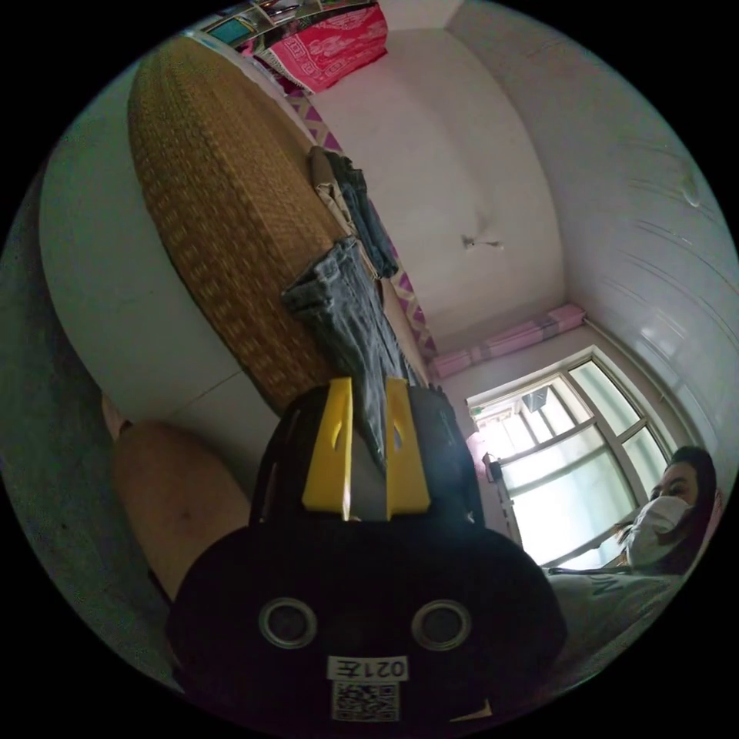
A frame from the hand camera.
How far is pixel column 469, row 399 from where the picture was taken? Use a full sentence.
Pixel column 469, row 399 sits 2065 millimeters from the camera.
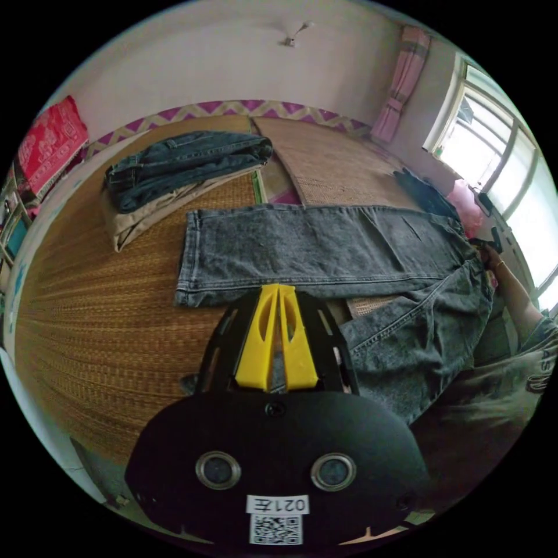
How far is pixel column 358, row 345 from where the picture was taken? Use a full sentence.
Pixel column 358, row 345 sits 190 millimeters from the camera.
